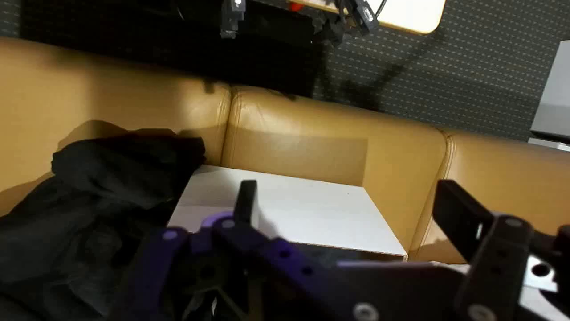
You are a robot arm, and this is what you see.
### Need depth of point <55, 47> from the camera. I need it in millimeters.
I'd estimate 652 mm.

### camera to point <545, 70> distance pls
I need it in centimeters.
Around 142.0 cm.

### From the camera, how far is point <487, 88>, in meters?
I'd estimate 1.376 m.

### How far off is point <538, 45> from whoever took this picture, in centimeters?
138.2 cm or so.

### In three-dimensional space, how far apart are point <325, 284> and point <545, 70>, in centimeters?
Roughly 179.3 cm in a straight line.

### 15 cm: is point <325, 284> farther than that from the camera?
Nope.

